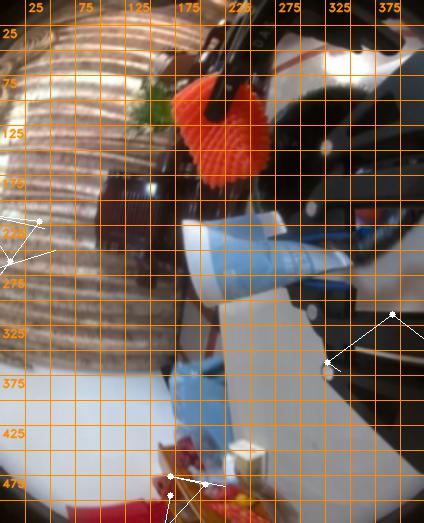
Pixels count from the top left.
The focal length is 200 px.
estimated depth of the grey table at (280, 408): 296mm
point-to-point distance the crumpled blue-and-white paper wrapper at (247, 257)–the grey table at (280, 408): 367mm
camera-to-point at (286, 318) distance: 328mm
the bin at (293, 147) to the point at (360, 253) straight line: 287mm
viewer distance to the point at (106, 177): 1429mm
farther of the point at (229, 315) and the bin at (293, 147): the point at (229, 315)
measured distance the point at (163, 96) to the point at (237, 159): 1529mm
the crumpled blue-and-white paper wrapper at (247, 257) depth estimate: 86mm
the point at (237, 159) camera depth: 140mm
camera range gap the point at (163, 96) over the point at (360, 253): 866mm
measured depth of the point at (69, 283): 1510mm
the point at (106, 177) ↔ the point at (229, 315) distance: 1646mm
